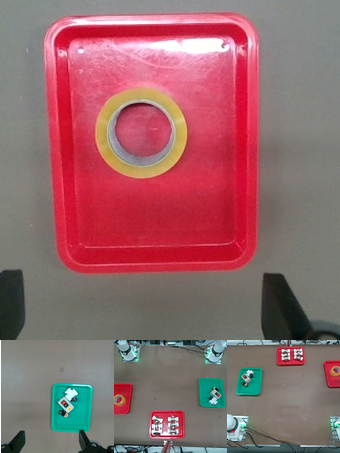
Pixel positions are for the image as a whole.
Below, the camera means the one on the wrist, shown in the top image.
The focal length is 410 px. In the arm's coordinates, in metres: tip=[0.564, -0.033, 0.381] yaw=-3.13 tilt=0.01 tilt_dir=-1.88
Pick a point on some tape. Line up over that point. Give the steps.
Tape: pixel (103, 135)
Spot straight below the gripper: (161, 152)
Gap right in the image ≈ -0.070 m
Gap up in the image ≈ 0.026 m
Image right, in the arm's axes = (cos(yaw), sin(yaw)) = (cos(-3.13), sin(-3.13)) = (-1.000, -0.012)
Image up, in the arm's axes = (-sin(yaw), cos(yaw)) = (0.012, -1.000)
Move = gap right · image right + gap up · image up = -0.070 · (-1.000, -0.012) + 0.026 · (0.012, -1.000) = (0.070, -0.025) m
Target = tip + move = (0.564, -0.033) + (0.070, -0.025) = (0.634, -0.058) m
Length of the move = √(0.070² + (-0.025)²) = 0.074 m
Lined up to begin with (within 0.02 m)? 0.074 ≥ 0.02, so no
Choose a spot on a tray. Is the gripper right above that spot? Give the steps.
Tray: pixel (202, 208)
Spot straight below the gripper: (161, 152)
Gap right in the image ≈ 0.055 m
Gap up in the image ≈ -0.084 m
Image right, in the arm's axes = (cos(yaw), sin(yaw)) = (cos(-3.13), sin(-3.13)) = (-1.000, -0.012)
Image up, in the arm's axes = (-sin(yaw), cos(yaw)) = (0.012, -1.000)
Move = gap right · image right + gap up · image up = 0.055 · (-1.000, -0.012) + (-0.084) · (0.012, -1.000) = (-0.056, 0.083) m
Target = tip + move = (0.564, -0.033) + (-0.056, 0.083) = (0.508, 0.050) m
Length of the move = √((-0.056)² + 0.083²) = 0.100 m
Lined up (within 0.02 m)? 0.100 ≥ 0.02, so no
